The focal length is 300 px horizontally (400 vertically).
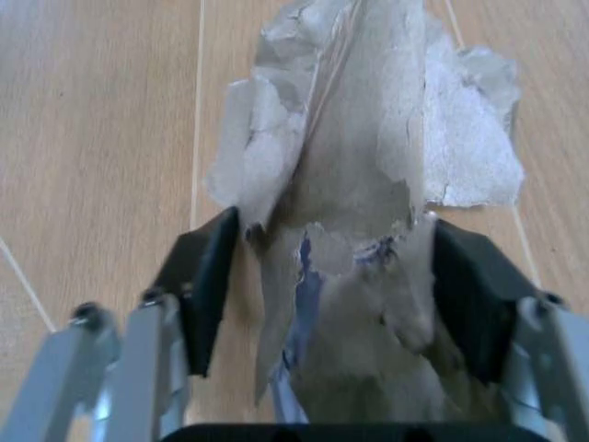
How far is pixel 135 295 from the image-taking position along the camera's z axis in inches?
4.93

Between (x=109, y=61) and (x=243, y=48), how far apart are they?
7.6 centimetres

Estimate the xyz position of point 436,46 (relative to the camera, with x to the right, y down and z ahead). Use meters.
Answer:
(0.070, -0.064, 0.141)

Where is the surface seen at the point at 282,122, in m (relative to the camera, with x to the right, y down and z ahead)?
(-0.004, -0.033, 0.129)

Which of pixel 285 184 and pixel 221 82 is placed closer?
pixel 285 184

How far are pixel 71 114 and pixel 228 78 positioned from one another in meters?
0.085

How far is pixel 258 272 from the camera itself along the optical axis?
127mm

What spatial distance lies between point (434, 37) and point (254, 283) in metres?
0.122

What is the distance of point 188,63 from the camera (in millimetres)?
159

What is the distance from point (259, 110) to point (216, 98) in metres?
0.032

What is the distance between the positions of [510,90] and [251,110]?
12.4cm

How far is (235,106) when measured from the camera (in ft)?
0.482

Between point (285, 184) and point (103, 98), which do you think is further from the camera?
point (103, 98)

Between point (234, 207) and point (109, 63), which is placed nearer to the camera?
point (234, 207)

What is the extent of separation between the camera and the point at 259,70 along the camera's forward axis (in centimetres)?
14.2

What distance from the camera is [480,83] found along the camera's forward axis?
14.0 centimetres

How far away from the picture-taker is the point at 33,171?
148 millimetres

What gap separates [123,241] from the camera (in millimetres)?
133

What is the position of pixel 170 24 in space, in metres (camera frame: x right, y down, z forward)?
(-0.069, -0.085, 0.168)

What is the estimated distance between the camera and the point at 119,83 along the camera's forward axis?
15.9 centimetres

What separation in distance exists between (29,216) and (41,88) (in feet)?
0.195
